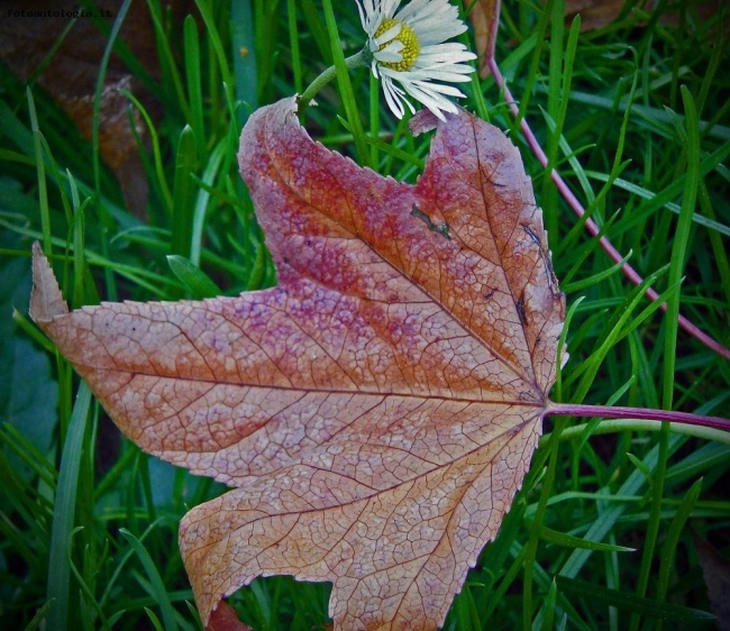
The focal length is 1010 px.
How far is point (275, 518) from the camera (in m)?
0.169
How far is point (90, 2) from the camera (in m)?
0.222
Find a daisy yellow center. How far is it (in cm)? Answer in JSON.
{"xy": [407, 43], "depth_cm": 18.8}
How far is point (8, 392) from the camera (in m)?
0.220
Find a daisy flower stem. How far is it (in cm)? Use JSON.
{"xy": [329, 76], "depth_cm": 18.6}
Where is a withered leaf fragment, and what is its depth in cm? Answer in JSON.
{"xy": [347, 373], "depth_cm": 17.6}
